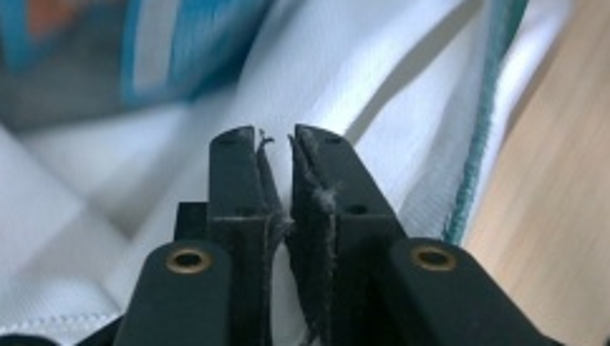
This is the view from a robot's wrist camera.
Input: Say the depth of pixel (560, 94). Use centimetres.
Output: about 21.6 cm
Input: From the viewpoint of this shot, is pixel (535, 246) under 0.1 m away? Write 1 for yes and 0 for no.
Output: 0
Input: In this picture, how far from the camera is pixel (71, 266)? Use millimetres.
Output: about 131 mm
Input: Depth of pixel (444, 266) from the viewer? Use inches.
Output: about 2.9 in
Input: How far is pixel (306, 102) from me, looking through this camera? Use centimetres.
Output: about 14.4 cm
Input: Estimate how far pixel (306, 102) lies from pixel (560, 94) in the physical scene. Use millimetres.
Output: about 119 mm
